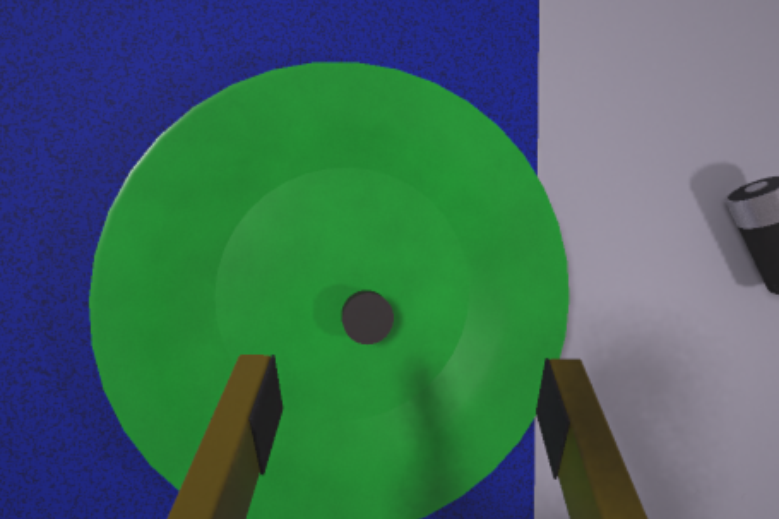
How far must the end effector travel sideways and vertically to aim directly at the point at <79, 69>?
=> left by 6.1 inches, up by 1.8 inches
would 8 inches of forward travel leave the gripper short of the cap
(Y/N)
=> N
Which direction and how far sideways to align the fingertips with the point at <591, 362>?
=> right by 4.0 inches
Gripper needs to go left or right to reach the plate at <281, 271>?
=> left
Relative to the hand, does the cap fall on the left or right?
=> left
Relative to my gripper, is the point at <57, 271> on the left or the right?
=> left
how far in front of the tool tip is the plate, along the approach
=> 4.5 inches
